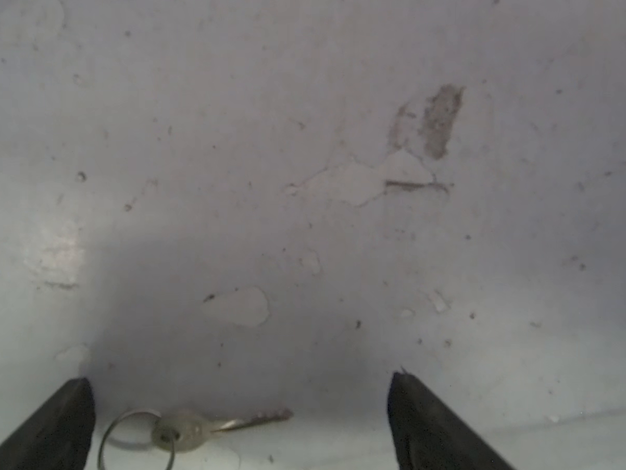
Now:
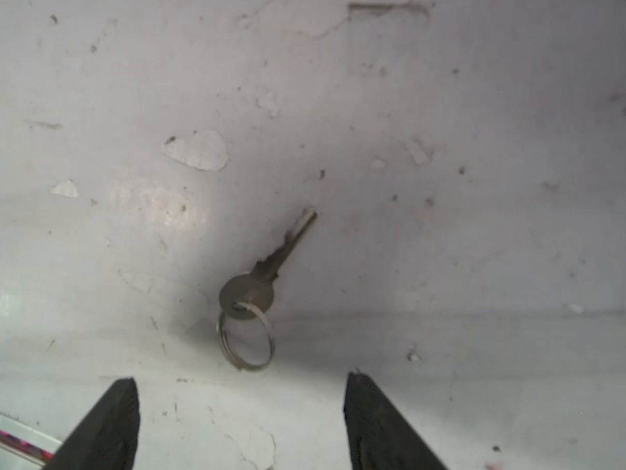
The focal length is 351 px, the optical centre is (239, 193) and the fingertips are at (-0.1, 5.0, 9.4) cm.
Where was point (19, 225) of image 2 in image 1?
[6, 401]
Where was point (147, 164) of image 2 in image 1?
[181, 323]
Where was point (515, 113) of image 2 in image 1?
[511, 270]
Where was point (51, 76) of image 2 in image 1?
[71, 234]
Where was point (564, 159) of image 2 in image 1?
[545, 304]
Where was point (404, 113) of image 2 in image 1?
[428, 270]
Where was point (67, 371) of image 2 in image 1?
out of view
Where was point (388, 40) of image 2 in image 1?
[417, 211]
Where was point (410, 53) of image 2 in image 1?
[434, 222]
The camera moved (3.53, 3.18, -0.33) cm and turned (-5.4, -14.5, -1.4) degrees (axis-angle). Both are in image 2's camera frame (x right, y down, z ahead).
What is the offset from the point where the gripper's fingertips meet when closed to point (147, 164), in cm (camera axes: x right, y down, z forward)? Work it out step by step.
Same point in image 1: (181, 323)
Lens distortion: small
With the camera's turn undone = (181, 323) rotated by (5.4, 14.5, 1.4) degrees = (268, 285)
Shift in x = 268 - 147 = 121 px
Pixels from centre = 268 - 239 = 29 px
Depth = (focal length × move right - pixels from centre × move ahead) / shift = (351 × 3.53 - 29 × (-0.33)) / 121 = (1239.03 - (-9.57)) / 121 = 1248.6 / 121 = 10.3 cm
Right of the camera = (x - centre x) × depth / focal length = (147 - 239) × 10.3 / 351 = -2.7 cm
Down from the camera = (y - centre y) × depth / focal length = (164 - 193) × 10.3 / 351 = -0.9 cm
Offset = (right, down, depth) - fingertips = (-2.7, -0.9, 10.3) - (-0.1, 5.0, 9.4) = (-2.6, -5.9, 0.9) cm
Between the fingers? no
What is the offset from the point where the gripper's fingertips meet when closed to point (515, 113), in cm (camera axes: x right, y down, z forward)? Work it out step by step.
Same point in image 1: (511, 270)
Lens distortion: small
With the camera's turn undone = (511, 270) rotated by (5.4, 14.5, 1.4) degrees = (681, 262)
Shift in x = 681 - 515 = 166 px
Pixels from centre = 681 - 239 = 442 px
Depth = (focal length × move right - pixels from centre × move ahead) / shift = (351 × 3.53 - 442 × (-0.33)) / 166 = (1239.03 - (-145.86)) / 166 = 1384.89 / 166 = 8.3 cm
Right of the camera = (x - centre x) × depth / focal length = (515 - 239) × 8.3 / 351 = 6.5 cm
Down from the camera = (y - centre y) × depth / focal length = (113 - 193) × 8.3 / 351 = -1.9 cm
Offset = (right, down, depth) - fingertips = (6.5, -1.9, 8.3) - (-0.1, 5.0, 9.4) = (6.6, -6.9, -1.1) cm
Between the fingers? no
